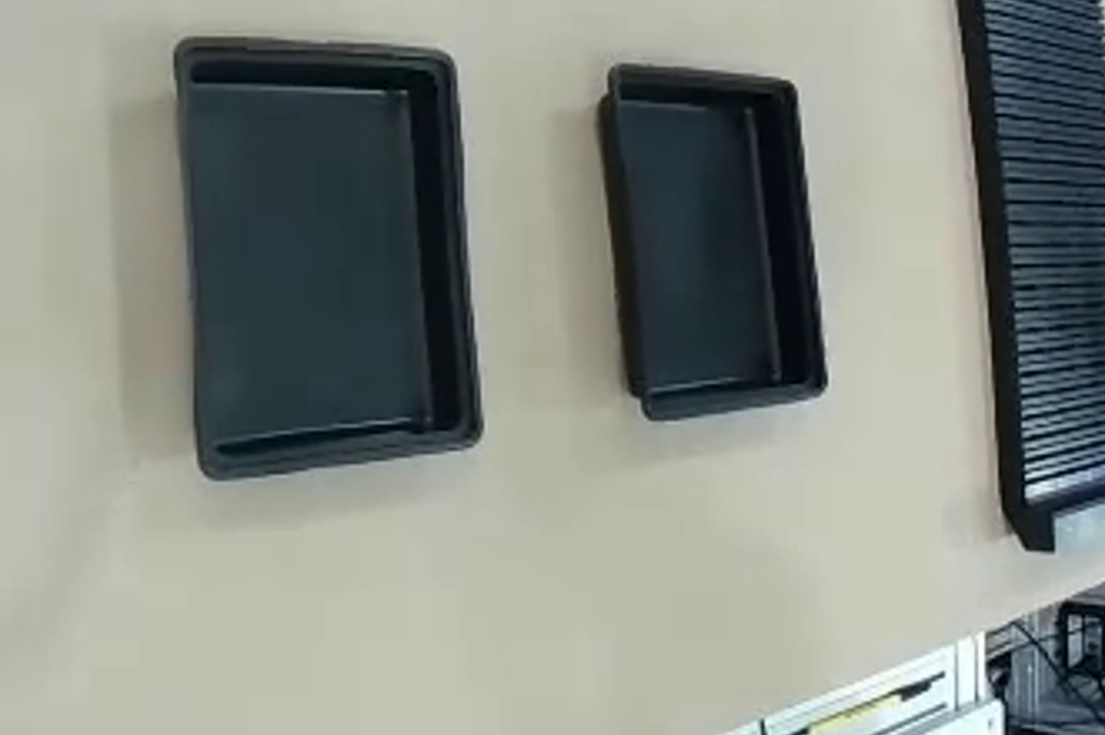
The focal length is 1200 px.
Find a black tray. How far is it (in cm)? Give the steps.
Location: (322, 148)
Endpoints: (316, 48), (339, 462)
Span in the image = √((339 − 316)² + (462 − 48)²) = 415 px
Real span ≈ 18.8 cm
Depth = focal length × real span / span in the image = 1200 × 18.8 / 415 = 54.4 cm
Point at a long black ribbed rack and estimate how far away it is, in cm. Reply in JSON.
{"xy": [1076, 482], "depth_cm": 88.7}
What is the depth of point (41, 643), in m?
0.474
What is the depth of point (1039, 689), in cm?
217.0
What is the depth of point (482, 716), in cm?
61.1
